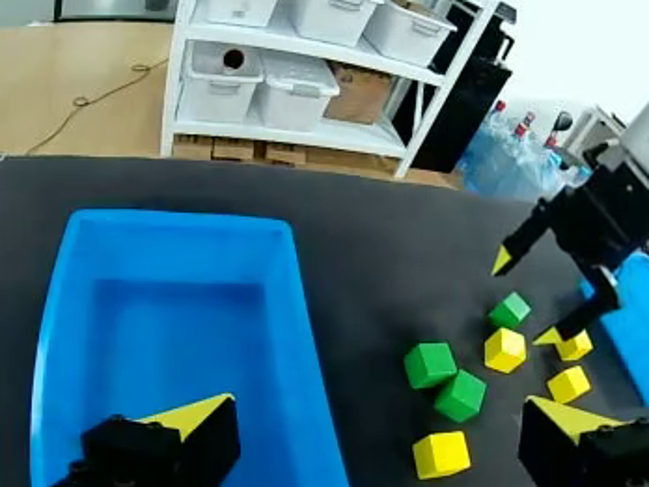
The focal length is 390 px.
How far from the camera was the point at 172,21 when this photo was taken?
2.44 metres

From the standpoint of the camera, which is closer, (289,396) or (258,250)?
(289,396)

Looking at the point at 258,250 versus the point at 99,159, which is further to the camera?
the point at 99,159

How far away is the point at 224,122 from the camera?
1.49 m

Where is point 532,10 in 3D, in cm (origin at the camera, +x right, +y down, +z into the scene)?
(115.4, -139.2, 176.0)

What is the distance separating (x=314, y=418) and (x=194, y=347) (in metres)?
0.12

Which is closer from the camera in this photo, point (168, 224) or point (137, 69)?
point (168, 224)

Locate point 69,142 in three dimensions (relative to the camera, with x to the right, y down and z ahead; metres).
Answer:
(-1.075, -0.420, 1.352)

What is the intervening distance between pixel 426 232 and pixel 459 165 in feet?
5.75

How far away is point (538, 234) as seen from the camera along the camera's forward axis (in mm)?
358

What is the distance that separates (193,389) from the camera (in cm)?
25.7

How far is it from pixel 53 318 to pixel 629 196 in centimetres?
42.5

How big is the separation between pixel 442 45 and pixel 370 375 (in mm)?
1696

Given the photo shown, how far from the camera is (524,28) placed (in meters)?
1.85

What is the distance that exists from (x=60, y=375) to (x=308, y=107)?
146.3cm

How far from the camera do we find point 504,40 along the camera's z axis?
5.157 feet

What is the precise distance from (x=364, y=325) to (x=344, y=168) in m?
1.46

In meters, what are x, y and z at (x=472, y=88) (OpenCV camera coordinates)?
(0.679, -0.743, 1.660)

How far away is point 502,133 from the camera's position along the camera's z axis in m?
1.80

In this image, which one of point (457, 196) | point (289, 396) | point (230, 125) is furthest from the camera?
point (230, 125)

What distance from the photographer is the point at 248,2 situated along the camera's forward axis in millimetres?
1185

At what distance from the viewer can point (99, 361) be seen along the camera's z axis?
0.805ft

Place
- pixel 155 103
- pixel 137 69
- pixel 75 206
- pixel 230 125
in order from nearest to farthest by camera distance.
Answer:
pixel 75 206 → pixel 230 125 → pixel 155 103 → pixel 137 69
